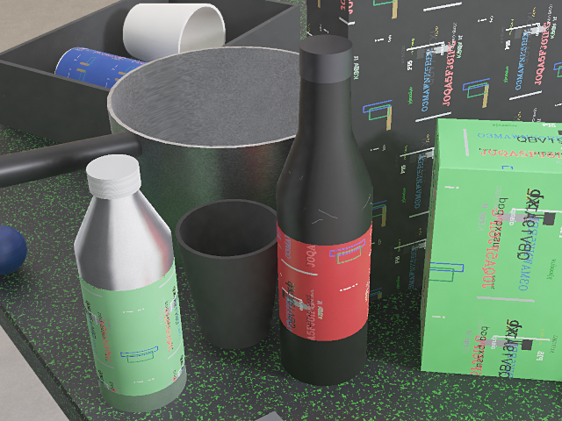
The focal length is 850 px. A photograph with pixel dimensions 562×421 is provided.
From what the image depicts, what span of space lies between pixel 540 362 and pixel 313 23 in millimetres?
272

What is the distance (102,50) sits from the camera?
1.020 metres

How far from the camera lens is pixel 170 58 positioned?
2.533ft

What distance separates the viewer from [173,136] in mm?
808

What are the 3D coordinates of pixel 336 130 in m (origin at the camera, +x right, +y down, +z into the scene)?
(0.032, -0.046, 0.488)

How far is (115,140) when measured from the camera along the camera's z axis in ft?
2.070

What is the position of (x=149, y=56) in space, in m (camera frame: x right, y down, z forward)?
(-0.151, -0.177, 0.980)

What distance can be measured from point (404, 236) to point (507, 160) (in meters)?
0.143

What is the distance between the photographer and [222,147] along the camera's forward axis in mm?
621

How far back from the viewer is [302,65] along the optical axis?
1.557ft

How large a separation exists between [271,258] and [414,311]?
133 mm

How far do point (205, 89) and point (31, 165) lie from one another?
255 millimetres

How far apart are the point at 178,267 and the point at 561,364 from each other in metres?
0.303

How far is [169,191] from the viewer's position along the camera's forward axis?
25.70 inches

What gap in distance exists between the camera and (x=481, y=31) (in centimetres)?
56.6

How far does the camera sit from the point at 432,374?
22.88 inches

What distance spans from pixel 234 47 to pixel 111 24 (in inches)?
11.56

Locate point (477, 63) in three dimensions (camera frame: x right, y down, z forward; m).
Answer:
(0.133, -0.100, 0.579)
